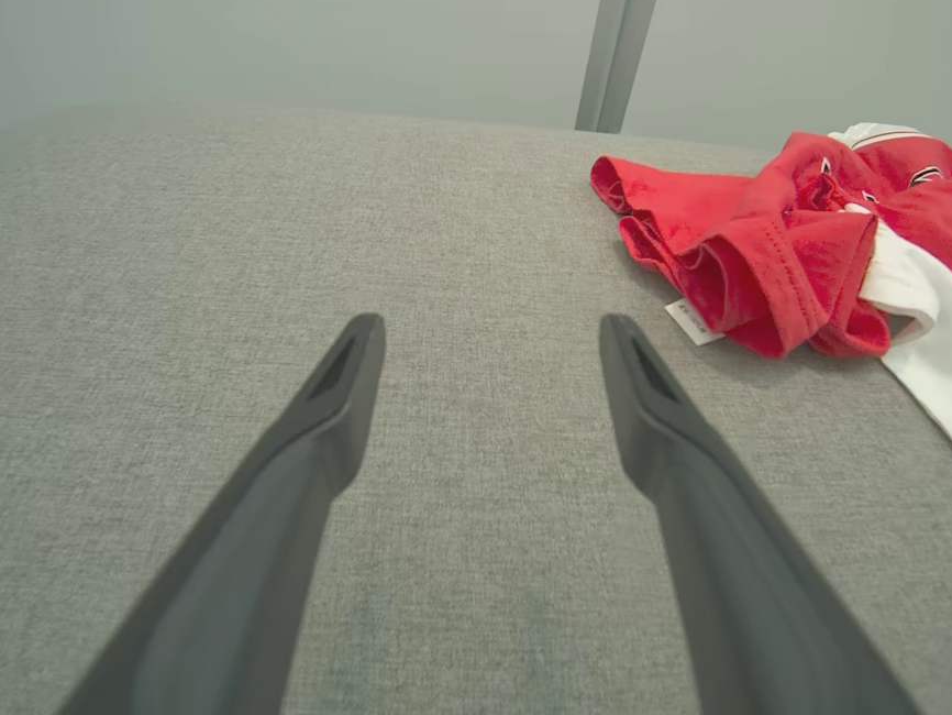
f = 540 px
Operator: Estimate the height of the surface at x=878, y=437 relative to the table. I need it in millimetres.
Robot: 0 millimetres
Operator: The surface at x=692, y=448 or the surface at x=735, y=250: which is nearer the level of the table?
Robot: The surface at x=735, y=250
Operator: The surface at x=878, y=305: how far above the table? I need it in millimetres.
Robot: 27 millimetres
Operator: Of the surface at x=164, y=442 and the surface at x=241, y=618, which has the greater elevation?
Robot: The surface at x=241, y=618
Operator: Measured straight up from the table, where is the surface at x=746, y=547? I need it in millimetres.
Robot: 106 millimetres
